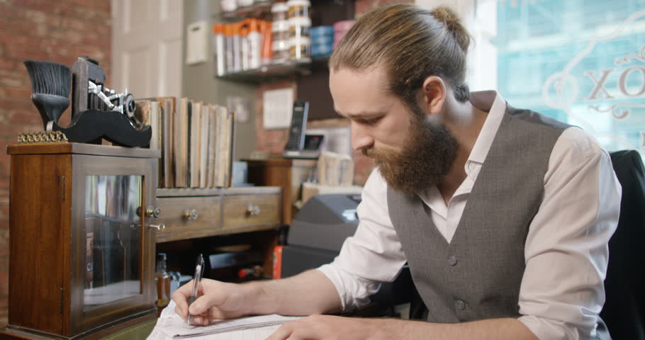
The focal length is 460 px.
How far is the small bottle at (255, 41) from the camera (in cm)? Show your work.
Edges: (254, 19), (254, 68)
True size ≈ 25.3 cm
Apparent size = 68 − 19 = 49 px
Depth = focal length × true size ÷ apparent size = 460 × 25.3 ÷ 49 = 237.5 cm
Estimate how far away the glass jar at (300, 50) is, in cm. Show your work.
Edges: (299, 36), (299, 60)
True size ≈ 11.3 cm
Apparent size = 60 − 36 = 24 px
Depth = focal length × true size ÷ apparent size = 460 × 11.3 ÷ 24 = 216.6 cm
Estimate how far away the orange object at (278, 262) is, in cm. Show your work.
Edges: (278, 245), (276, 279)
True size ≈ 11.7 cm
Apparent size = √((278 − 276)² + (279 − 245)²) = 34 px
Depth = focal length × true size ÷ apparent size = 460 × 11.7 ÷ 34 = 158.3 cm
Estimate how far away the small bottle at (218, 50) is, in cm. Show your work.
Edges: (218, 23), (221, 76)
True size ≈ 29.6 cm
Apparent size = √((221 − 218)² + (76 − 23)²) = 53 px
Depth = focal length × true size ÷ apparent size = 460 × 29.6 ÷ 53 = 256.9 cm
